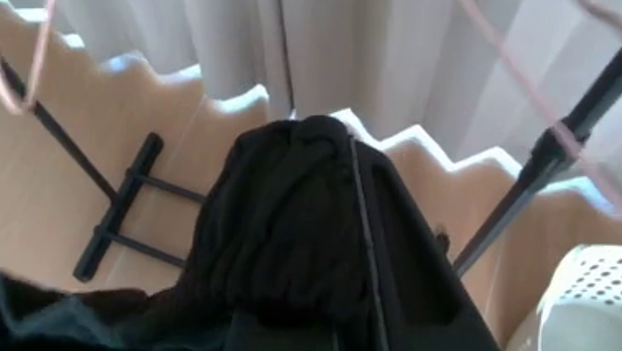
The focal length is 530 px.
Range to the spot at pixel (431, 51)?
The depth is 41.8 inches.
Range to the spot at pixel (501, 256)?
The depth is 49.2 inches.
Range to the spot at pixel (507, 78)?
The depth is 39.8 inches.
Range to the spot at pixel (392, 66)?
The depth is 42.2 inches.
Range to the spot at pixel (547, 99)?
The depth is 42.7 inches.
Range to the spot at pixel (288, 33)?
The depth is 41.2 inches.
